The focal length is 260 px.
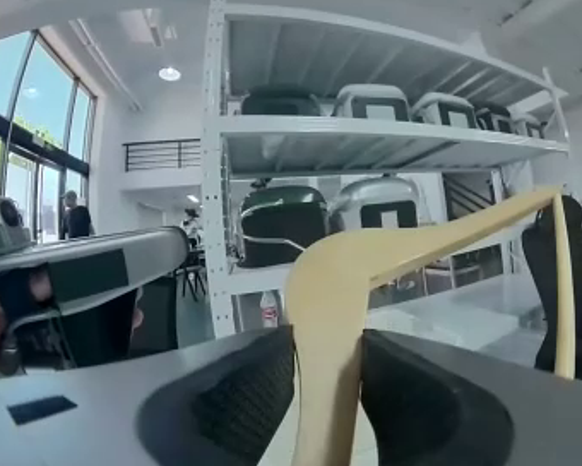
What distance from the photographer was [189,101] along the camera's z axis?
20.002ft

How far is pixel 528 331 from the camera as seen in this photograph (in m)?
0.827

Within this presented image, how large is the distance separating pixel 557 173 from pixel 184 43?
738.2 cm

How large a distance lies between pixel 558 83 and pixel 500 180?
2.685m

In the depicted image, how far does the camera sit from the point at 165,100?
6.030 meters

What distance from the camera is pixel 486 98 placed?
1.222m

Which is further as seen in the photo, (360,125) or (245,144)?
(245,144)

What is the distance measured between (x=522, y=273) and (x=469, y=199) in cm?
308.2

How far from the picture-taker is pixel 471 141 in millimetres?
807

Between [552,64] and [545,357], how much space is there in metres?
3.558

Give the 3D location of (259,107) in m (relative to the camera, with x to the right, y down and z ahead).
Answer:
(-0.118, -0.427, 0.827)

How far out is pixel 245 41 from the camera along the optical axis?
820 millimetres

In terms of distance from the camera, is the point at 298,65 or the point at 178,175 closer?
the point at 298,65

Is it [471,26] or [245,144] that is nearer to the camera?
[245,144]

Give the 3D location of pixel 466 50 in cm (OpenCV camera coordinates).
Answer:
(76.2, -80.7, 81.1)

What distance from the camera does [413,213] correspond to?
0.887 m

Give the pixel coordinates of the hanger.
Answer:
[341, 293]

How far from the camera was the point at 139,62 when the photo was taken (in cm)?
444.6
